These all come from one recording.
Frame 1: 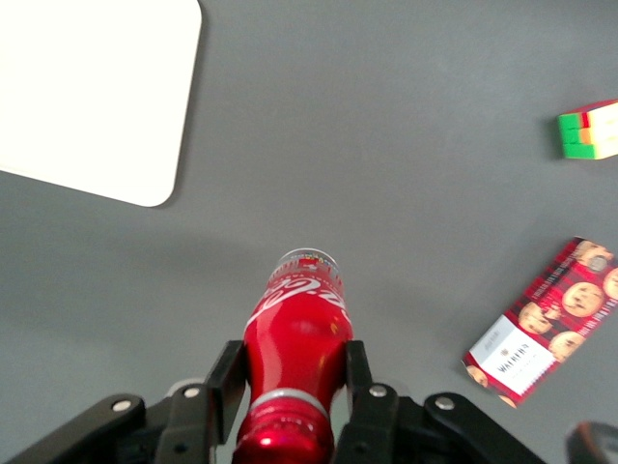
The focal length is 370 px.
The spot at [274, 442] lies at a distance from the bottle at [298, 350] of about 4.1 centimeters.
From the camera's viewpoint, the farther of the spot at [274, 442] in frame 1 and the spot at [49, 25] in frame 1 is the spot at [49, 25] in frame 1.
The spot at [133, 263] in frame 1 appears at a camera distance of 51.0 centimeters.
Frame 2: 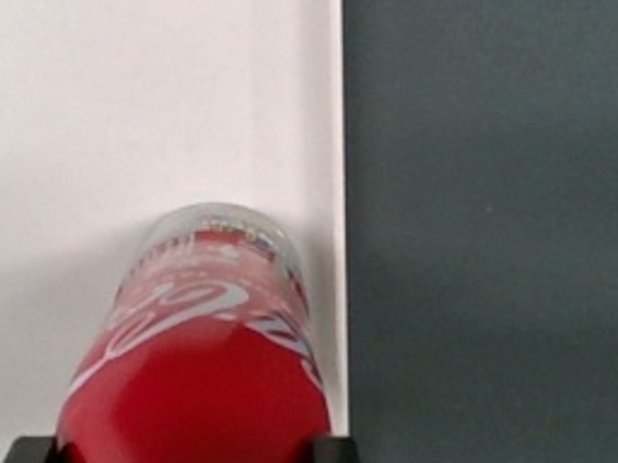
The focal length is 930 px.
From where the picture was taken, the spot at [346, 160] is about 27.9 centimeters away.
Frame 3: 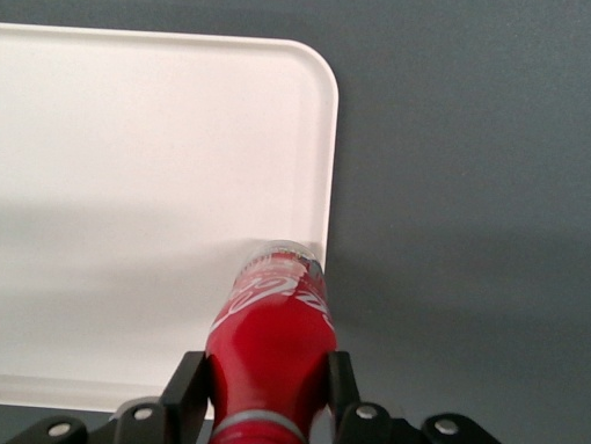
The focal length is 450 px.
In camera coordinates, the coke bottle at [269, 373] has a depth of 13.5 centimeters.
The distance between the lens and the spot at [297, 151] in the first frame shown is 47.5 centimeters.
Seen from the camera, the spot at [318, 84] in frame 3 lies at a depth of 28.8 centimeters.
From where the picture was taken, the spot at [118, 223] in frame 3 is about 30.8 centimeters away.
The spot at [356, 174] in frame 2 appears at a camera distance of 28.1 centimeters.
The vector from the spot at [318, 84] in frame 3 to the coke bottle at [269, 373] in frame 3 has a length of 20.5 centimeters.
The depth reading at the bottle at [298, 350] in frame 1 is 14.0 centimeters.
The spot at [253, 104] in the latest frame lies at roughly 29.1 centimeters from the camera.
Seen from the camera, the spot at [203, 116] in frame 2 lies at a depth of 26.8 centimeters.
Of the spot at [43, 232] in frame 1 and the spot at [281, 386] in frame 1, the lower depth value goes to the spot at [281, 386] in frame 1.
